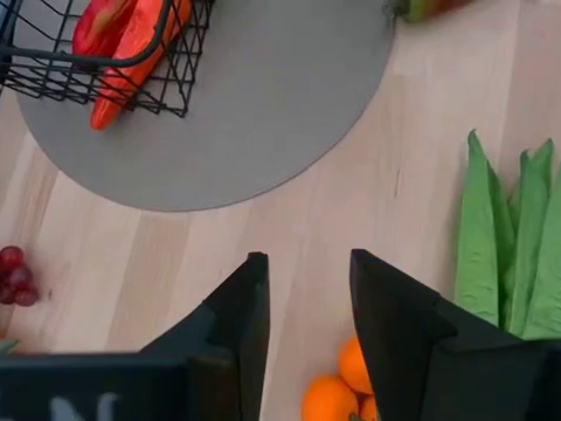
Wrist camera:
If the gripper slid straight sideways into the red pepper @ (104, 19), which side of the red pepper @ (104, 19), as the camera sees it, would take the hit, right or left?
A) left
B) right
B
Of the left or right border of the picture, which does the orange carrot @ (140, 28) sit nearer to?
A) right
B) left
B
